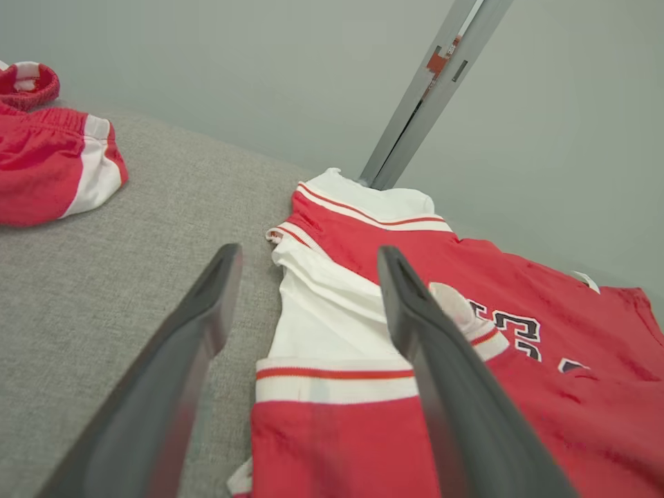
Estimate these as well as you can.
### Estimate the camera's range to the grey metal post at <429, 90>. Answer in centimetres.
58 cm

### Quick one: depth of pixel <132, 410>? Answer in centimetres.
5 cm

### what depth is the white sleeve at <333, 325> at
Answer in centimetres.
18 cm

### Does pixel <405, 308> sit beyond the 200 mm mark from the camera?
no

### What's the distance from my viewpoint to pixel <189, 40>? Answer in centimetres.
49 cm

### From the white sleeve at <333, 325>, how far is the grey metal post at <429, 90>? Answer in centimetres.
53 cm

